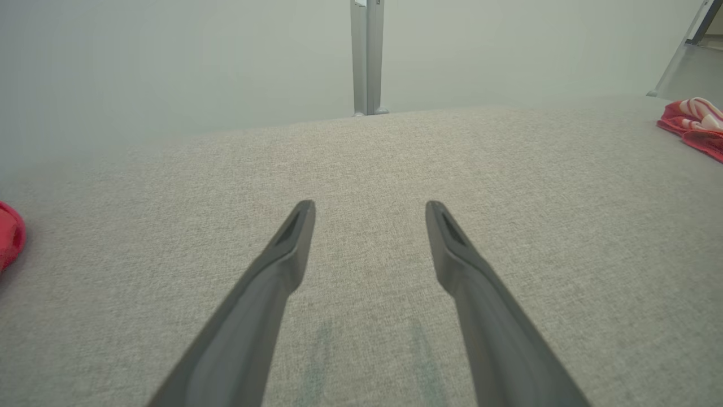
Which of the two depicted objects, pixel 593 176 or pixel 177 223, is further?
pixel 593 176

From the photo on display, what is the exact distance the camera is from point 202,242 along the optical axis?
0.622 ft

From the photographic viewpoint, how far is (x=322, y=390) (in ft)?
0.409

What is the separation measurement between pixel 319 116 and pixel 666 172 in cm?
60.5

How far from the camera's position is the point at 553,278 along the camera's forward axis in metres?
0.164

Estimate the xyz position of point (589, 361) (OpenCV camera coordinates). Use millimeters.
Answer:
(114, 84, 131)

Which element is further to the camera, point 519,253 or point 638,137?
point 638,137

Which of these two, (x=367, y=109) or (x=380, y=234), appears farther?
(x=367, y=109)

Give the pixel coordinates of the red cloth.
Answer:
(8,237)

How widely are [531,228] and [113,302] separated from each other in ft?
0.898

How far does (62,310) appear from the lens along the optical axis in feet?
0.499

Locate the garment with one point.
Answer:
[695, 121]

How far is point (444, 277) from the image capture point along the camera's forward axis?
0.083 meters

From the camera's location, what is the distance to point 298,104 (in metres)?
0.647

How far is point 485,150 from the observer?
0.279 meters

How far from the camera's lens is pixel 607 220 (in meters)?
0.200

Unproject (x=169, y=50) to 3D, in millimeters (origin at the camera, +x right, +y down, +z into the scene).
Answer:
(-371, -281, 522)

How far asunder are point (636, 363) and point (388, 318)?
0.417 ft

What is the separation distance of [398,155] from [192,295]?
0.204m
